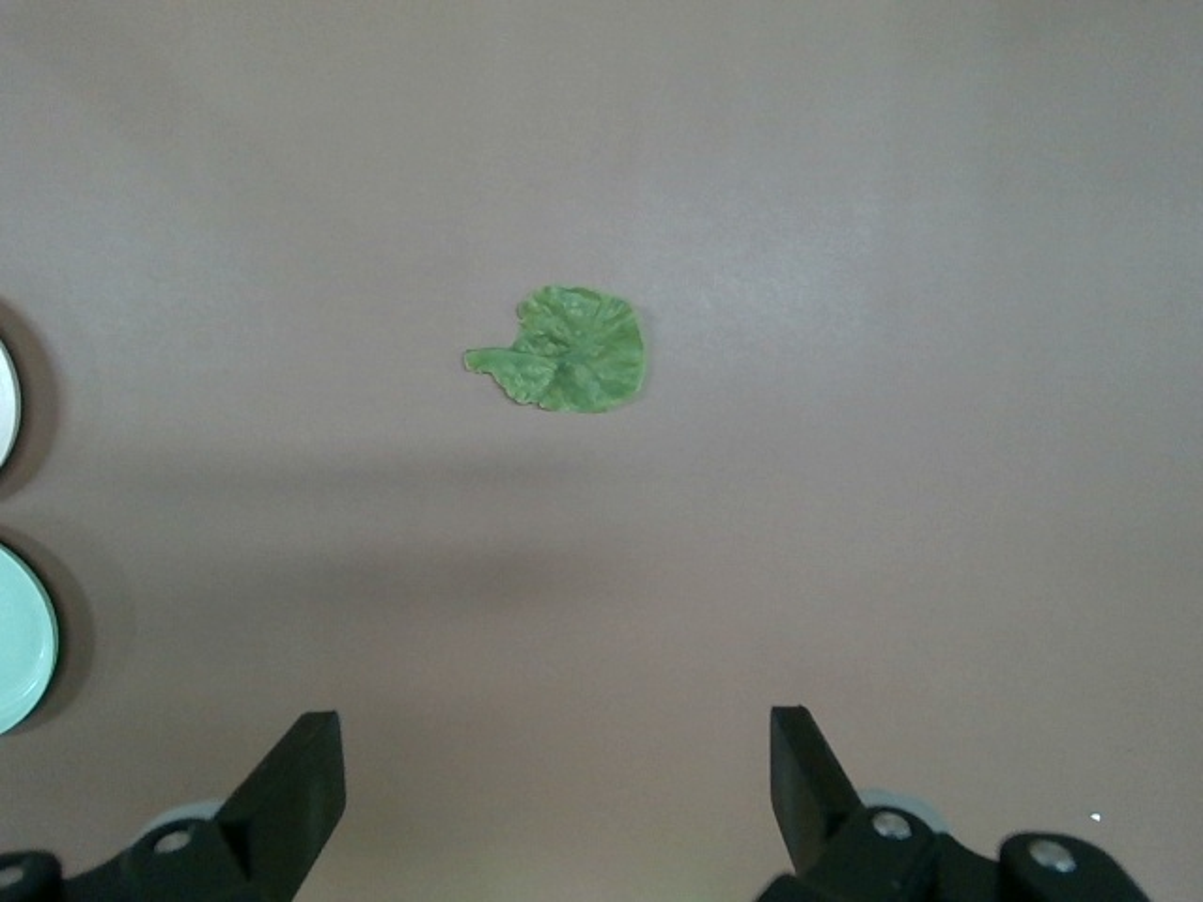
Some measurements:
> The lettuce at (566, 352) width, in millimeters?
101 mm.
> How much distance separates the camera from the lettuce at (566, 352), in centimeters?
60 cm.
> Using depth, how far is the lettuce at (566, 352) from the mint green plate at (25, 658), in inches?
21 in.
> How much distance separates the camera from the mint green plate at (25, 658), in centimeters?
62 cm.
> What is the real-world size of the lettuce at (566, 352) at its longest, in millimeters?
147 mm.
